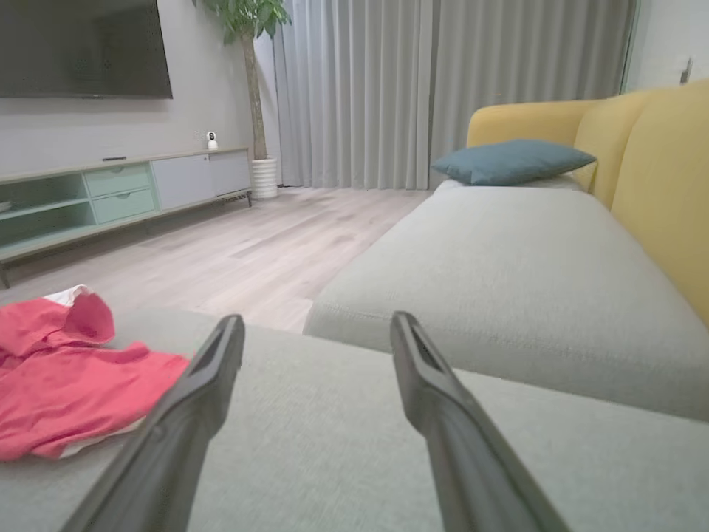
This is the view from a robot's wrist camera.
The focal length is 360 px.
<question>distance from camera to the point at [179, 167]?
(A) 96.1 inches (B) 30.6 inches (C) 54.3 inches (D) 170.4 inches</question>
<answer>(A) 96.1 inches</answer>
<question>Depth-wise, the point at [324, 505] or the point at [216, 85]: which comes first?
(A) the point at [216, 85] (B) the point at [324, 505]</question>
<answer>(B) the point at [324, 505]</answer>
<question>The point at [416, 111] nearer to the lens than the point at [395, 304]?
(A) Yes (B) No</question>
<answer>(B) No</answer>
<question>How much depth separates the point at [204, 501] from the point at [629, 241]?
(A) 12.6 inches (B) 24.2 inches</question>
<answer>(B) 24.2 inches</answer>
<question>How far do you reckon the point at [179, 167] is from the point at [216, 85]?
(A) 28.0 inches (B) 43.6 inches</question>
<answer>(B) 43.6 inches</answer>
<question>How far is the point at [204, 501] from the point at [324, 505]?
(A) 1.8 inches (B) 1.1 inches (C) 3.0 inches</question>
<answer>(C) 3.0 inches</answer>
